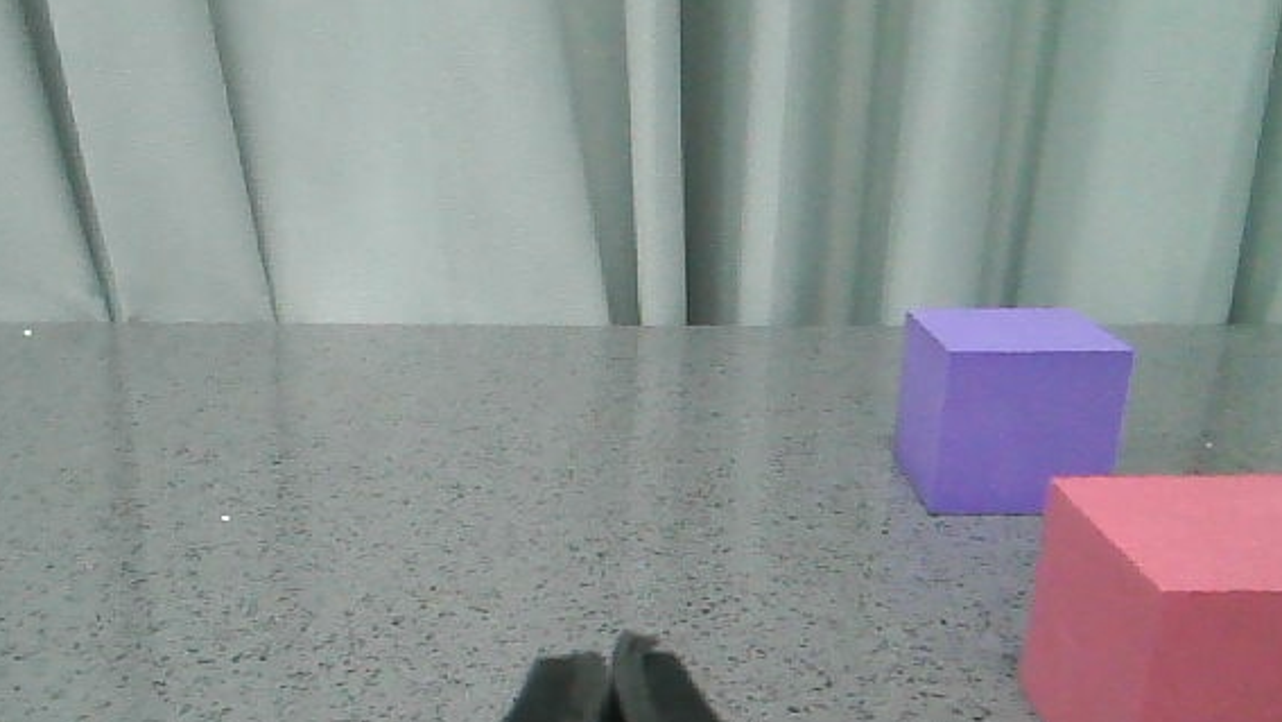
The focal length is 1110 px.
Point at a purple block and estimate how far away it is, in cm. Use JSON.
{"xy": [1011, 394], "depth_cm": 37.5}
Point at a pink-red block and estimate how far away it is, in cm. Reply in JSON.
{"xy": [1176, 623], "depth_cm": 22.0}
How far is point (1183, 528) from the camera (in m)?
0.244
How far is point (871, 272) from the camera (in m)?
0.663
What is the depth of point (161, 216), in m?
0.626
